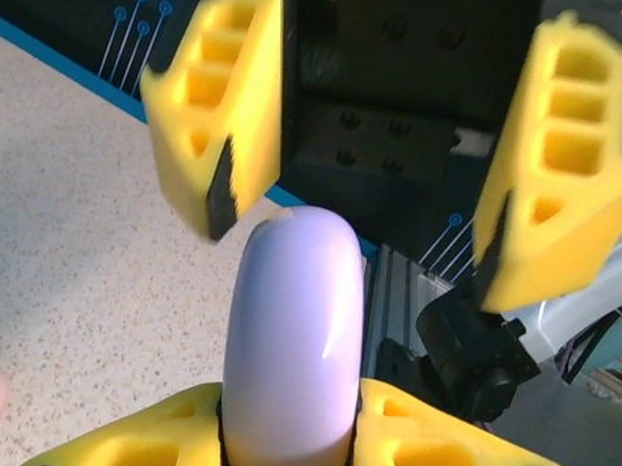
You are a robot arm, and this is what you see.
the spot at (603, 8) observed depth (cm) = 11.5
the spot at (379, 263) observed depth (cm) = 69.4
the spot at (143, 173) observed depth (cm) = 57.0
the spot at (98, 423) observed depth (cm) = 32.5
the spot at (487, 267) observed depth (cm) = 9.7
